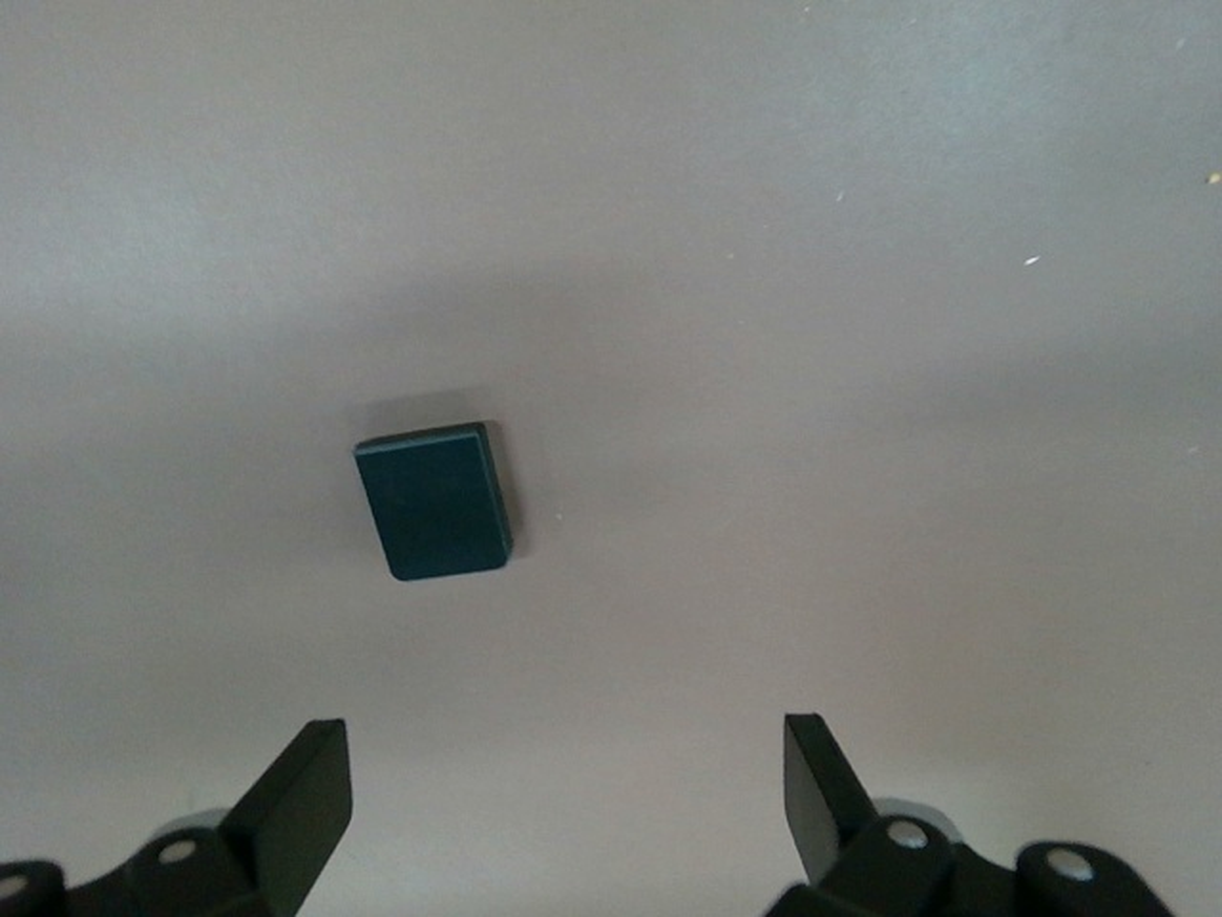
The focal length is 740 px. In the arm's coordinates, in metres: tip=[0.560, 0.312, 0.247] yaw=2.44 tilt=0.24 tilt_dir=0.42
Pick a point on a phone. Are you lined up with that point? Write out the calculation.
Phone: pixel (434, 499)
Where the gripper would land: (639, 422)
Offset right in the picture ~ -0.111 m
Offset up in the picture ~ -0.040 m
Picture right, in the arm's axes = (cos(yaw), sin(yaw)) = (cos(2.44), sin(2.44)) = (-0.764, 0.645)
Picture up, in the arm's axes = (-sin(yaw), cos(yaw)) = (-0.645, -0.764)
Move = offset right * picture right + offset up * picture up = -0.111 * (-0.764, 0.645) + (-0.040) * (-0.645, -0.764) = (0.111, -0.041) m
Goal = tip + move = (0.560, 0.312) + (0.111, -0.041) = (0.671, 0.271) m
Distance to move = sqrt(0.111**2 + (-0.041)**2) = 0.118 m
Lined up (within 0.02 m)? 0.118 >= 0.02, so no
